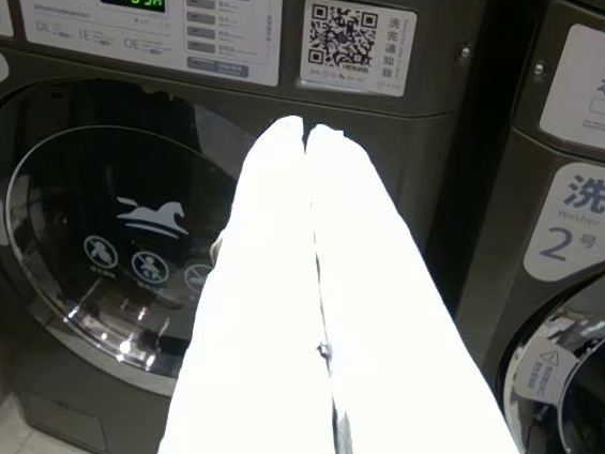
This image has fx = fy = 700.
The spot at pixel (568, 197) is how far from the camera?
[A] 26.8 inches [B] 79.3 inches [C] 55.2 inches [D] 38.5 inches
A

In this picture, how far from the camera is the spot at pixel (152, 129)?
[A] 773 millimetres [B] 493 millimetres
A

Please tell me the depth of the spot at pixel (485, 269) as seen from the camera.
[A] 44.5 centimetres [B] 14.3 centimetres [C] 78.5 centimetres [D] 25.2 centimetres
C

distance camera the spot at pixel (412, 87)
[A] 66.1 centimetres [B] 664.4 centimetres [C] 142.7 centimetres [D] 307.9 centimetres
A

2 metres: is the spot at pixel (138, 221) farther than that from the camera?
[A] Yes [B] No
B

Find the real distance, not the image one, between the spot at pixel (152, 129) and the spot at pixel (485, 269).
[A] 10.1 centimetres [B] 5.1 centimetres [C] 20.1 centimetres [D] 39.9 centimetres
D

